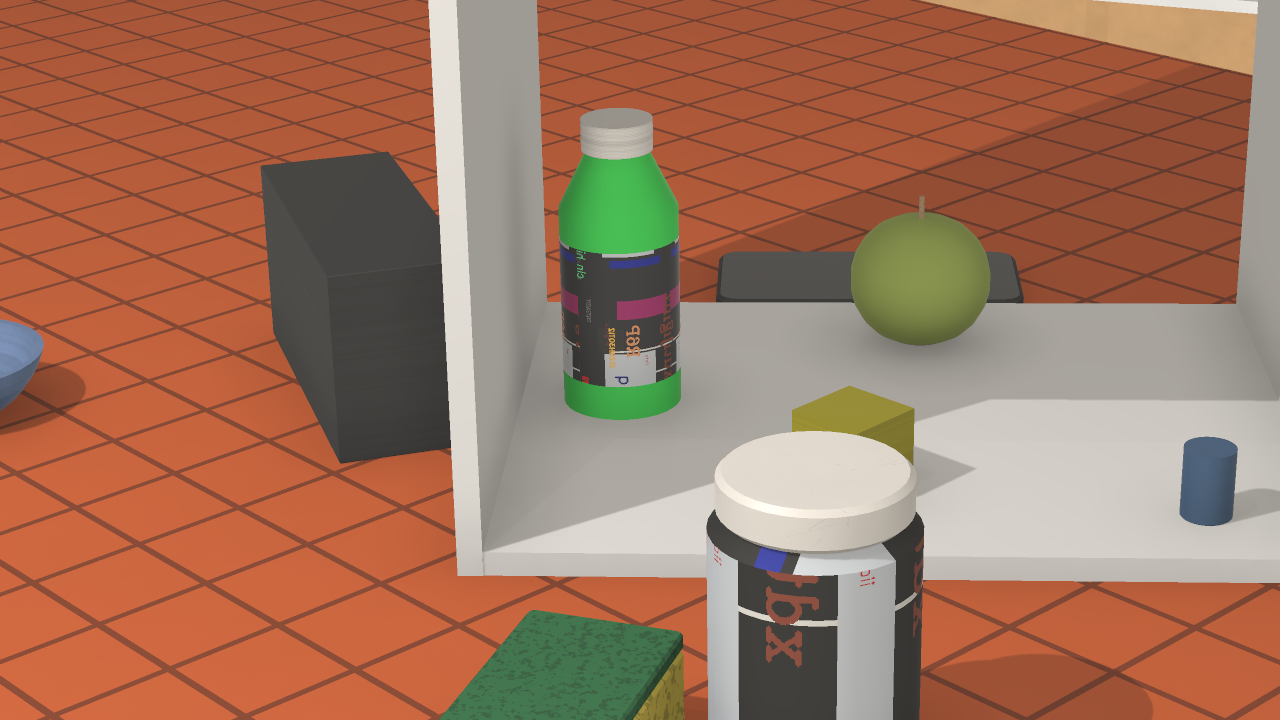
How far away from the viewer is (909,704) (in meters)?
0.820

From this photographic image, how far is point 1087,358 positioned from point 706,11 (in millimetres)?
679

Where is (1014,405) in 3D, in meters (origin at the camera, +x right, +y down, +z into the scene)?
(0.159, 0.019, 1.091)

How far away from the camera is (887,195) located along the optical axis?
1384 mm

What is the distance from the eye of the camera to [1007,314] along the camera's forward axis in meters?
1.190

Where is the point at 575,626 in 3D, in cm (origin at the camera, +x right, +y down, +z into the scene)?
(-2.2, 8.9, 86.0)

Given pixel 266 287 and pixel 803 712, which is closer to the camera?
pixel 803 712

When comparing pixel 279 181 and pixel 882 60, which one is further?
pixel 882 60

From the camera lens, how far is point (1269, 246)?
43.82 inches

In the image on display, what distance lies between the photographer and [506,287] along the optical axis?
1.047 metres

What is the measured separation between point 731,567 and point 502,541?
0.198 metres

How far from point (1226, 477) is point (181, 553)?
1.316 ft

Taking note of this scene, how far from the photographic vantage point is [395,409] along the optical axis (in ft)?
3.513

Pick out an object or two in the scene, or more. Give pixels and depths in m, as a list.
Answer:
- block [360, 301]: 1.049 m
- cap [1208, 481]: 0.973 m

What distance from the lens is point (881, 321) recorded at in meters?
1.138

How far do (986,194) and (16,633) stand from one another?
63.5 centimetres

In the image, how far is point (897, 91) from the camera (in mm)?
1567
